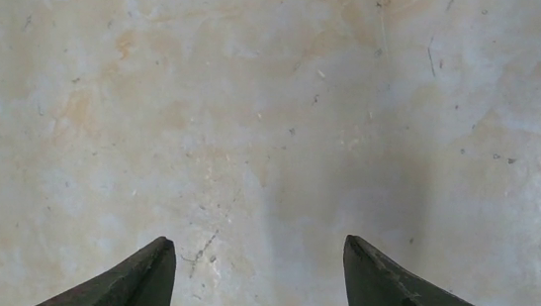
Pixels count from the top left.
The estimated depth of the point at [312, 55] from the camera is 0.196 m.
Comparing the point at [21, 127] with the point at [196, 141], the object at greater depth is the point at [21, 127].
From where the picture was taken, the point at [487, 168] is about 0.171 m away.
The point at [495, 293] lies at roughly 0.171 m from the camera.
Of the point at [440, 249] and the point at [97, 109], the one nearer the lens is the point at [440, 249].
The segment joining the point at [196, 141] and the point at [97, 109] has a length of 0.066 m.
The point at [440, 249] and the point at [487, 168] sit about 0.038 m from each other.
